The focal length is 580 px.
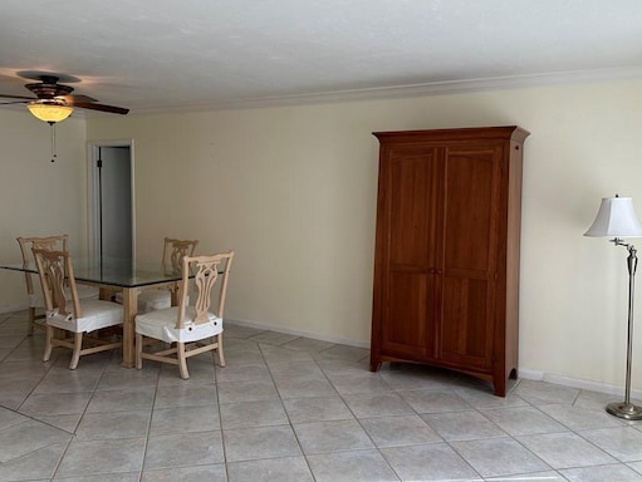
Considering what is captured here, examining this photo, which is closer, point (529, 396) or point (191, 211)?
point (529, 396)

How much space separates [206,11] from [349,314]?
3.20m

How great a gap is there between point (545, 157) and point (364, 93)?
163cm

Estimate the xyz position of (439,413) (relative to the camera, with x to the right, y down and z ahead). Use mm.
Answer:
(778, 1137, 3831)

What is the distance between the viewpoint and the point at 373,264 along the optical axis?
16.3ft

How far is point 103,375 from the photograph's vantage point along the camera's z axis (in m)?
4.53

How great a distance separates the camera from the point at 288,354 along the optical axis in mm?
5139

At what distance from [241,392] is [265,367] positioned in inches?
23.4

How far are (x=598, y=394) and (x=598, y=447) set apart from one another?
0.96m

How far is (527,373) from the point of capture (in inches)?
179

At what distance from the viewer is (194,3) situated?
2777mm

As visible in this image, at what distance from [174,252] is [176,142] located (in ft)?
4.41

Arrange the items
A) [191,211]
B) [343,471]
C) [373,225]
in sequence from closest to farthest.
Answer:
[343,471] < [373,225] < [191,211]

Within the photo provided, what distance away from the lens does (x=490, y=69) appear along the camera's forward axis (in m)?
4.15

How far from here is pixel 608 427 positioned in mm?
3621

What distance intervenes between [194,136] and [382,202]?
2738 mm

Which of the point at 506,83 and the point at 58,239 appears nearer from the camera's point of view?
the point at 506,83

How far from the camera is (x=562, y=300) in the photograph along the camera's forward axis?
4.35 meters

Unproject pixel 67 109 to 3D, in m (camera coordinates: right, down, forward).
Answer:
(-1.89, -0.98, 4.37)

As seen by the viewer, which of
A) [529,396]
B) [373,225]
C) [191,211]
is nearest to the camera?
[529,396]

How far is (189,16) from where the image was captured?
2999mm

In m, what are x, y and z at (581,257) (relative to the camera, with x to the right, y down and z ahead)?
(1.91, 0.12, 4.24)

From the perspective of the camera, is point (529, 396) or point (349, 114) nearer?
point (529, 396)
